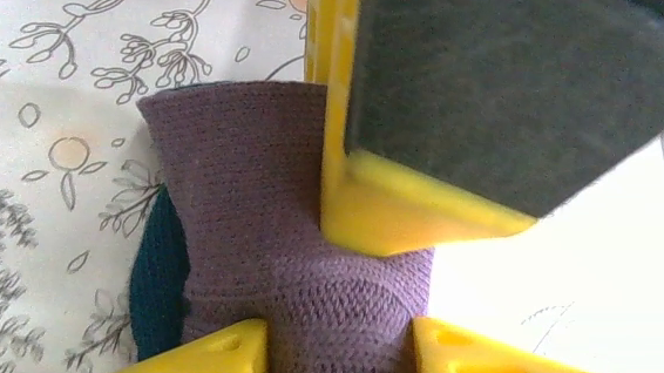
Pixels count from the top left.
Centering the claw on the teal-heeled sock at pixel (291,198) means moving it 1 cm to the left and 3 cm up.
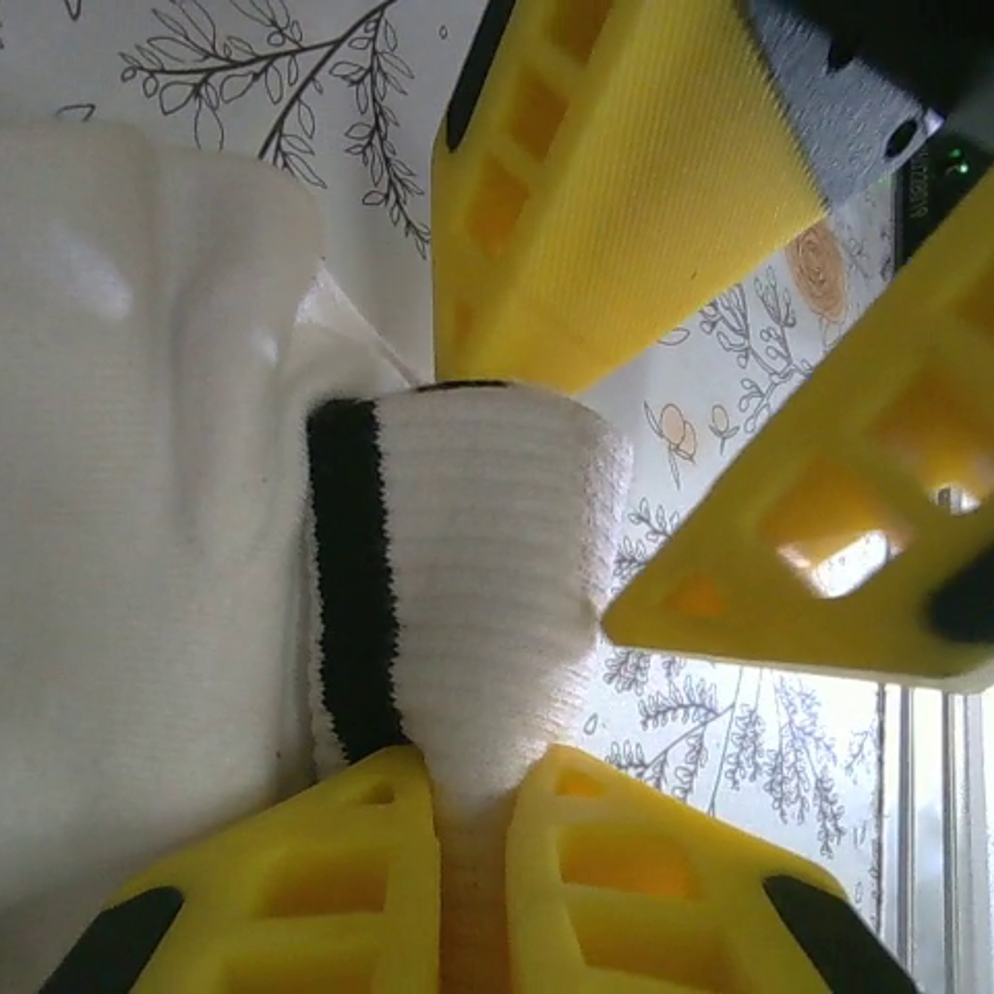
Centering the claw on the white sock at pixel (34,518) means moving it 4 cm to the left and 3 cm up.
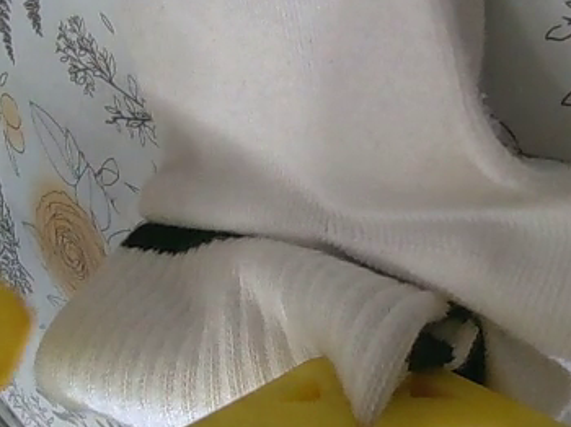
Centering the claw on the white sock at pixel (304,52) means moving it 1 cm to the left and 4 cm up.
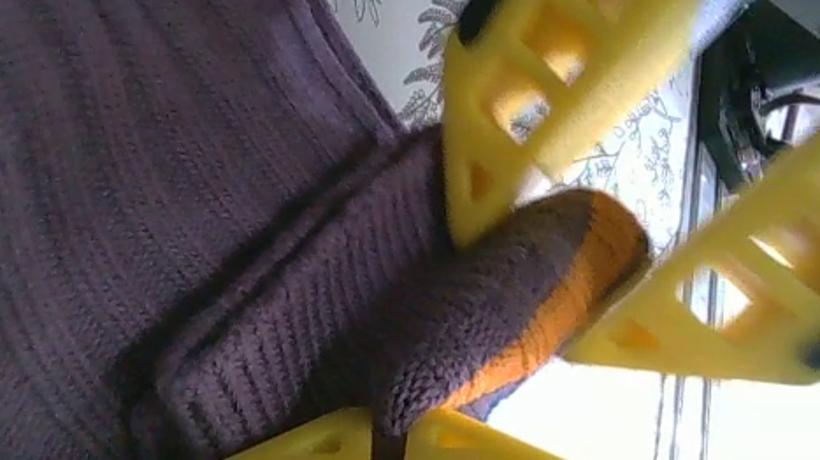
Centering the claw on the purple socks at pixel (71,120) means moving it 4 cm to the left and 4 cm up.
